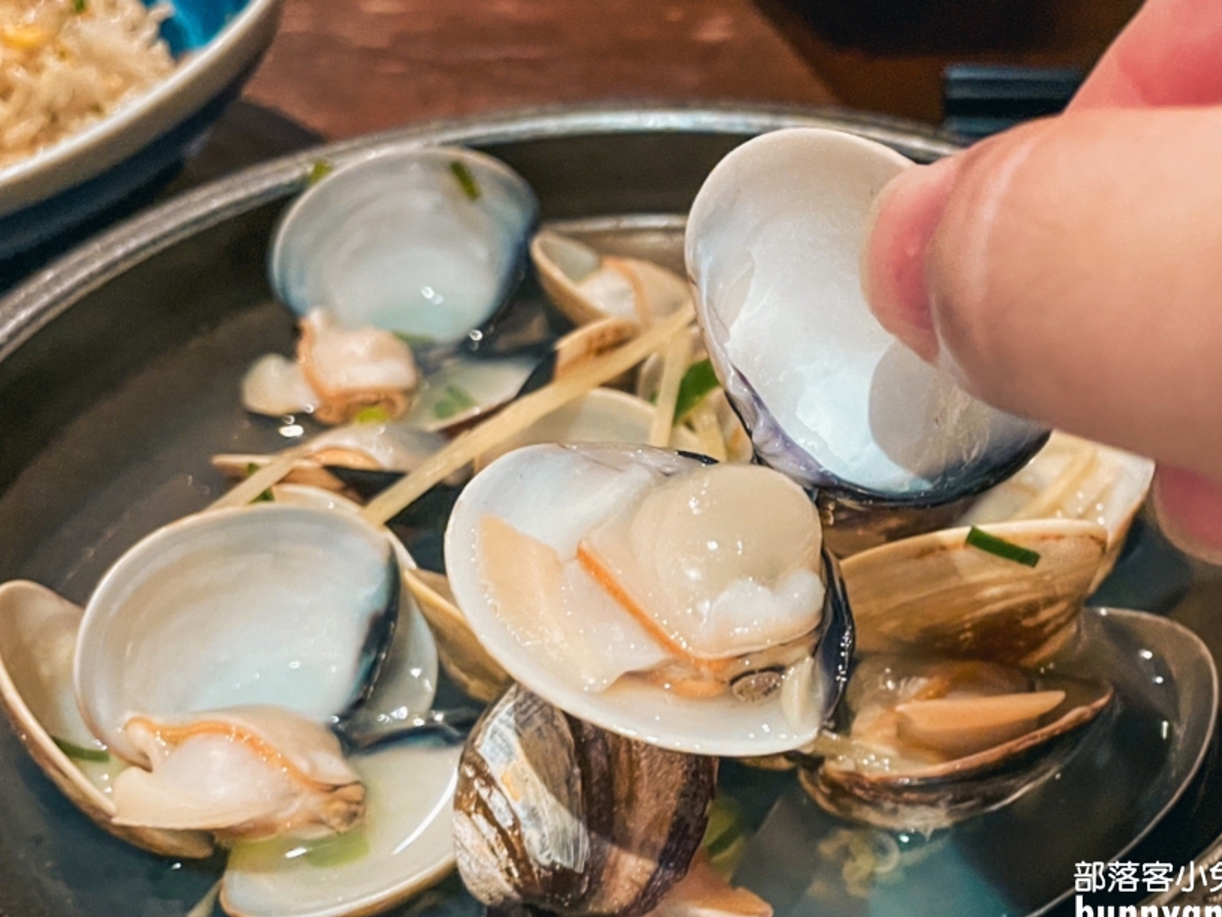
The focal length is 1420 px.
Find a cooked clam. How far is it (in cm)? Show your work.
Pixel: (655, 595)
Edges: (454, 511), (843, 670)
Span in pixels = √((843 - 454)² + (670 - 511)²) = 420 px
True span ≈ 4.4 cm
Depth = focal length × true span / span in pixels = 1420 × 4.4 / 420 = 14.9 cm
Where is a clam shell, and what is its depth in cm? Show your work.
Pixel: (628, 700)
Edges: (460, 499), (801, 745)
Span in pixels = √((801 - 460)² + (745 - 499)²) = 420 px
True span ≈ 4.2 cm
Depth = focal length × true span / span in pixels = 1420 × 4.2 / 420 = 14.2 cm
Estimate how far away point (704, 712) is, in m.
0.14
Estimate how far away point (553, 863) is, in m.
0.15
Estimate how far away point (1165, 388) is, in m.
0.09
